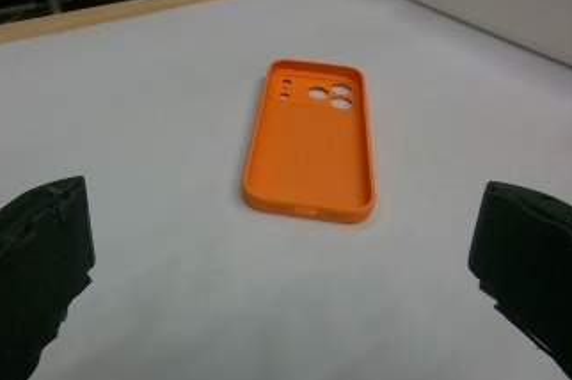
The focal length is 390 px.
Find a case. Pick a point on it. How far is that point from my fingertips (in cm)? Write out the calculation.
Where the fingertips would meet: pixel (278, 205), depth ≈ 11.4 cm
Case: pixel (311, 141), depth ≈ 26.1 cm
Ahead = object depth - fingertip depth = 26.1 - 11.4 = 14.7 cm
Right of the fingertips ≈ 3.5 cm
Down from the fingertips ≈ -3.4 cm
Total distance = √(ahead² + right² + down²) = √(14.7² + 3.5² + (-3.4)²) = 15.5 cm
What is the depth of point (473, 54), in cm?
36.3
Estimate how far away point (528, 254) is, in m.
0.07
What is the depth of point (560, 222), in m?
0.07
